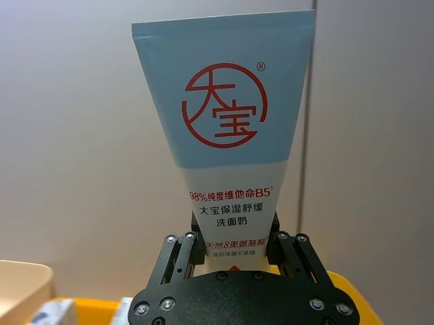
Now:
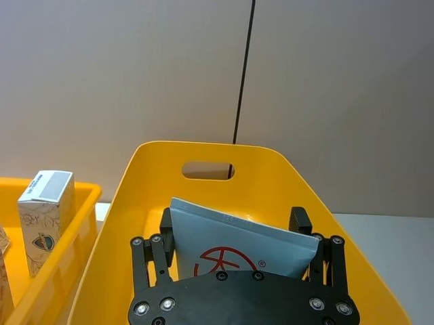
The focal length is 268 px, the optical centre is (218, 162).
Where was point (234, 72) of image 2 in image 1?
[292, 201]
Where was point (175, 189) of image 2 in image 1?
hidden
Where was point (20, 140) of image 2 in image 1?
[106, 261]
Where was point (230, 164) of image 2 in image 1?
hidden
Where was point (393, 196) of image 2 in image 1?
out of view
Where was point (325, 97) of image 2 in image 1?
[384, 220]
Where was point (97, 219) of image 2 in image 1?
out of view
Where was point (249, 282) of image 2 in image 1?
on the gripper
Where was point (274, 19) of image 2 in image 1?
[324, 156]
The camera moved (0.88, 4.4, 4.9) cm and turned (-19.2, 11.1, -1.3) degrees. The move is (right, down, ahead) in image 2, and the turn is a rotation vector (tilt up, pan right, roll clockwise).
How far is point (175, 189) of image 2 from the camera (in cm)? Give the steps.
Same point in image 1: hidden, so can't triangulate
Estimated depth: about 40.6 cm
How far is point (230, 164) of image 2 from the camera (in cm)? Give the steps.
Same point in image 1: hidden, so can't triangulate
Estimated depth: about 41.5 cm
